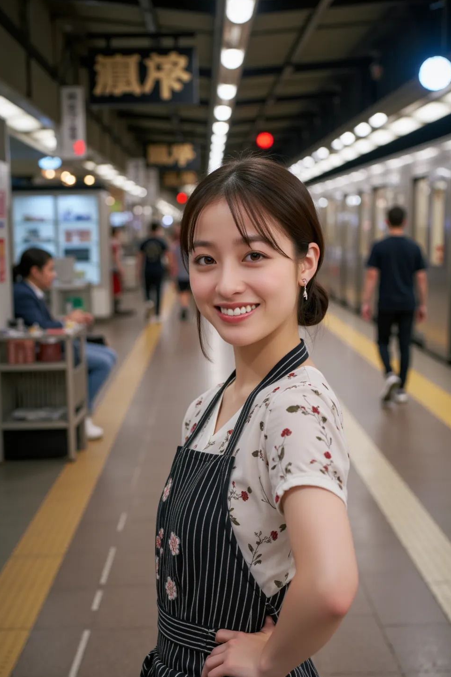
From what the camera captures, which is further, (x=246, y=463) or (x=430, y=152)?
(x=430, y=152)

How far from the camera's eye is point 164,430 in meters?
5.93

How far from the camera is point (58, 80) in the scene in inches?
325

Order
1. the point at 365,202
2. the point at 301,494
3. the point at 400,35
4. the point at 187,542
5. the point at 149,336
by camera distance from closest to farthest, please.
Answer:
the point at 301,494, the point at 187,542, the point at 400,35, the point at 149,336, the point at 365,202

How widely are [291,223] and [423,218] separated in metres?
9.57

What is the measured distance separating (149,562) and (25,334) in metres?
2.15

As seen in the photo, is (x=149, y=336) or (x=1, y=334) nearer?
(x=1, y=334)

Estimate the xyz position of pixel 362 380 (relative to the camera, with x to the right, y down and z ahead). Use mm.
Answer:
(1416, 431, 7755)

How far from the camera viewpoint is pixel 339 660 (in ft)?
8.90

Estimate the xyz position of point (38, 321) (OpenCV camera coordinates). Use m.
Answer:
(-1.36, -0.12, 5.44)

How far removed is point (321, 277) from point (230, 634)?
17.9 m

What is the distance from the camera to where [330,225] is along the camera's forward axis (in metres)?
17.7

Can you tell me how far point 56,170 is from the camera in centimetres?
1342

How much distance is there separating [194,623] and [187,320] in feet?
40.5

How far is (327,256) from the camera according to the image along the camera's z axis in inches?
730

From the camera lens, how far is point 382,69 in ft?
33.1

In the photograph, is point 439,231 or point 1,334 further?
point 439,231

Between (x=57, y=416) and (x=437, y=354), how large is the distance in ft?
18.2

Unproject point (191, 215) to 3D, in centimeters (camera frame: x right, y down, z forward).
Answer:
(-5, -19, 118)

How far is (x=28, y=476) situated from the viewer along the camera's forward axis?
480 cm

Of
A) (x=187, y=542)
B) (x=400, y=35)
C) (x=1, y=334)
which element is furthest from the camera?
(x=400, y=35)

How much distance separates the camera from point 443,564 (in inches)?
136

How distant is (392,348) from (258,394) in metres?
9.03
